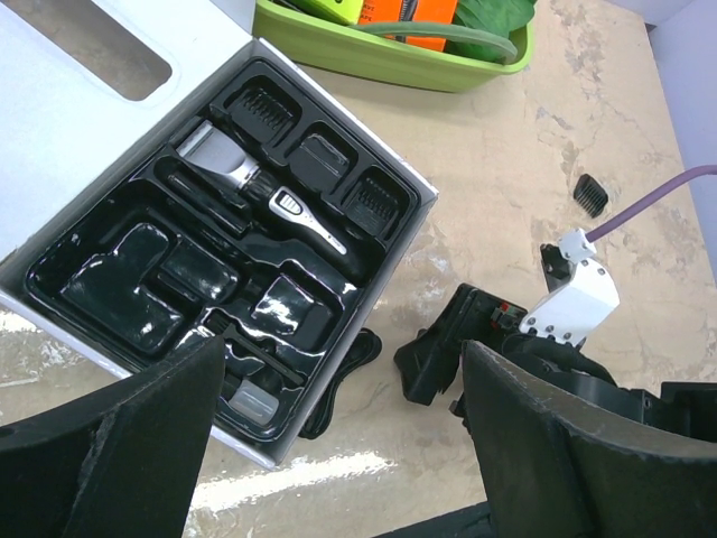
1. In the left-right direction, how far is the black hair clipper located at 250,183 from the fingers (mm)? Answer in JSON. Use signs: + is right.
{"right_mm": -81}
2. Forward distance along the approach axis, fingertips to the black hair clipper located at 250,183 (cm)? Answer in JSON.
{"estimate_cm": 19.9}
